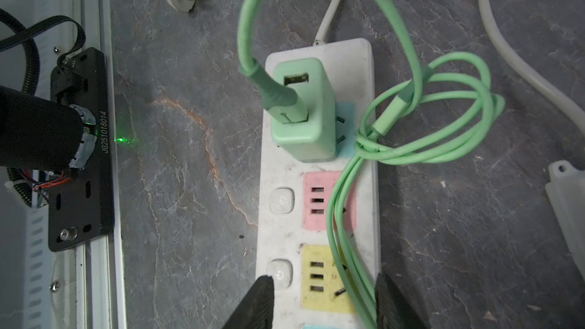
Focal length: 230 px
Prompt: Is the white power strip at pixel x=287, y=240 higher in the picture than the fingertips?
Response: Yes

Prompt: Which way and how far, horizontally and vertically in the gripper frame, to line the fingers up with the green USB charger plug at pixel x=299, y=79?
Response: 1.1 centimetres left, 7.0 centimetres up

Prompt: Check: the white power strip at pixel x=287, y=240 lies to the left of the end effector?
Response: Yes

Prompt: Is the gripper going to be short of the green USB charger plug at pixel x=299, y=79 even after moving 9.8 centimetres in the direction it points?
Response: No

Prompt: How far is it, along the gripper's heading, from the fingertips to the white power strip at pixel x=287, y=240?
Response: Roughly 4.7 centimetres

